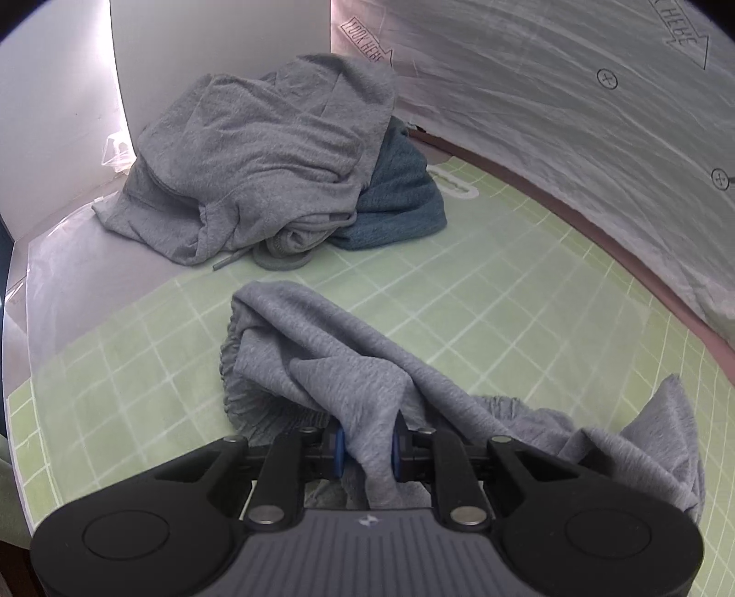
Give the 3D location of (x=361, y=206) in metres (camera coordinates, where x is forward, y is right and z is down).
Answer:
(0.346, -0.006, -0.136)

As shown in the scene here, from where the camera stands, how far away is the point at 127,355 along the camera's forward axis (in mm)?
234

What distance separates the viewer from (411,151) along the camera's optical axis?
1.241 ft

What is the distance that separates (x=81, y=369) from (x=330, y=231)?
0.864 feet

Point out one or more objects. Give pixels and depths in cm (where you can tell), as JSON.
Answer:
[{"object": "grey hoodie", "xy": [257, 155], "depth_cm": 28.0}, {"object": "green grid mat", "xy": [528, 285], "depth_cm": 32.2}, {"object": "light grey garment", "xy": [340, 362]}, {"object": "teal garment", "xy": [394, 202], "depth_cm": 35.9}]

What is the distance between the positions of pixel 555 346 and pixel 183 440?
1.025 feet

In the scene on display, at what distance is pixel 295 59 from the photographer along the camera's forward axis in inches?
13.61

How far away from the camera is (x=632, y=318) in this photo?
0.313 metres

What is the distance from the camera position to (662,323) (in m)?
0.318

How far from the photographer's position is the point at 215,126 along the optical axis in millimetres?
274

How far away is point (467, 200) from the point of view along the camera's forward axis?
0.407m

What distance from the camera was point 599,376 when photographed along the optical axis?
0.263 meters

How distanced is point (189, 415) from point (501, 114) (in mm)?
544

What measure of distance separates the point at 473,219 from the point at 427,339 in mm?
196

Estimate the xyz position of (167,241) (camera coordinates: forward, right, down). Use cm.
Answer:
(30.6, -20.9, -9.8)

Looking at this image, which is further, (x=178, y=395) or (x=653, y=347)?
(x=653, y=347)

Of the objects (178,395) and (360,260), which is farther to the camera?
(360,260)

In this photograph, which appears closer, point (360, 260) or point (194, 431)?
point (194, 431)
